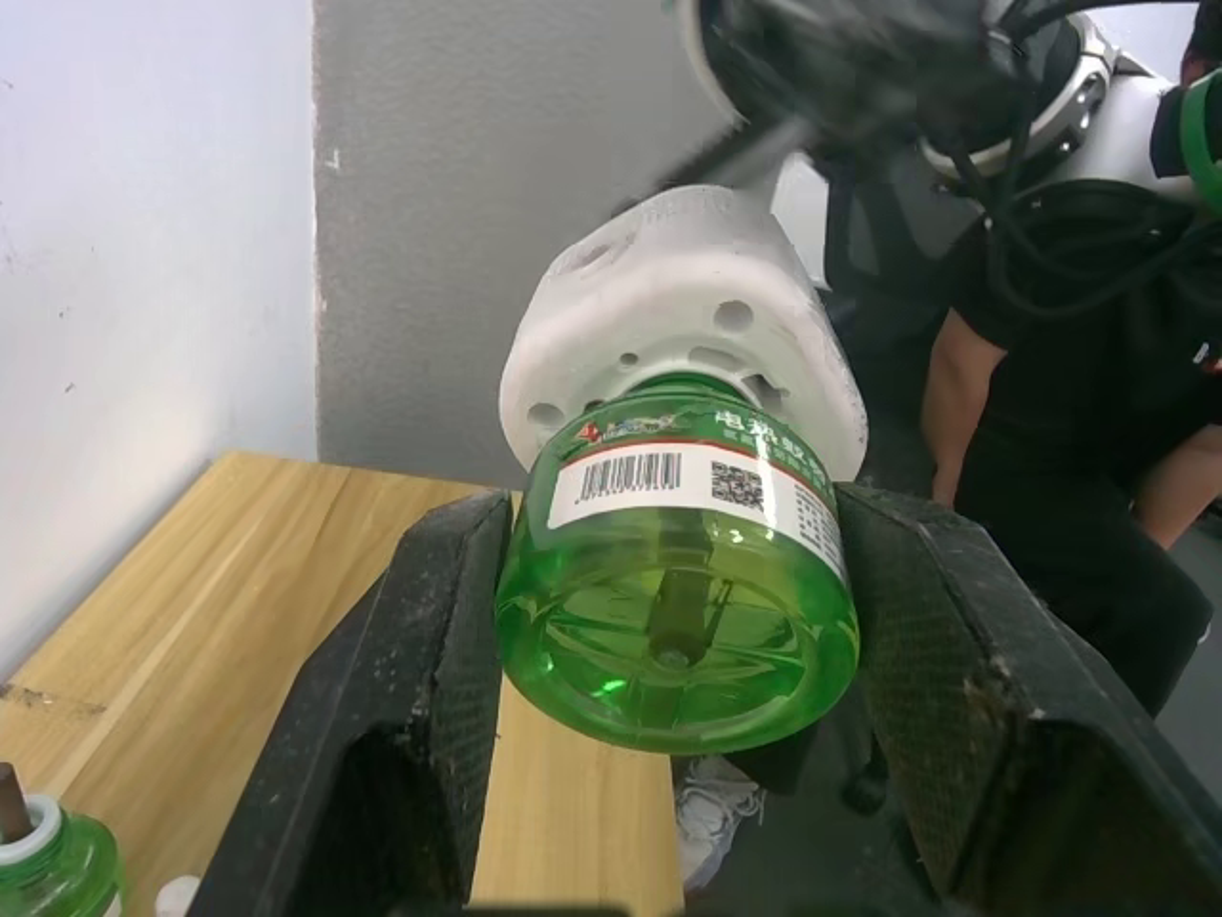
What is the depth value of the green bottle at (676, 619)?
8.4 centimetres

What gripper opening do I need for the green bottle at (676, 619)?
3.9 centimetres

